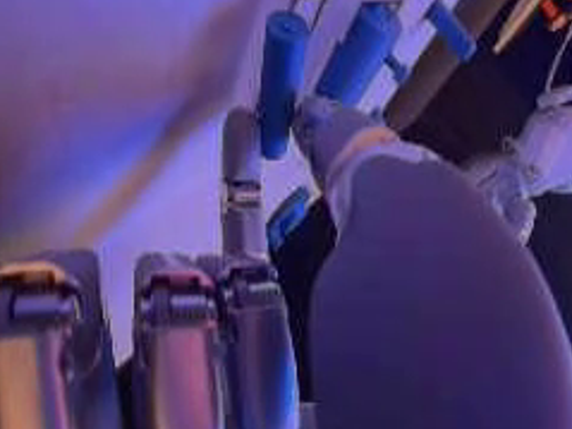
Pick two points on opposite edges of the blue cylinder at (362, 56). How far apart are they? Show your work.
Real size ≈ 2.0 cm
Edges: (340, 42), (379, 67)
Size in the image = √((379 - 340)² + (67 - 42)²) = 46 px
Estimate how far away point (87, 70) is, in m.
0.077
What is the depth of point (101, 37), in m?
0.074
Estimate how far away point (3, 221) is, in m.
0.083
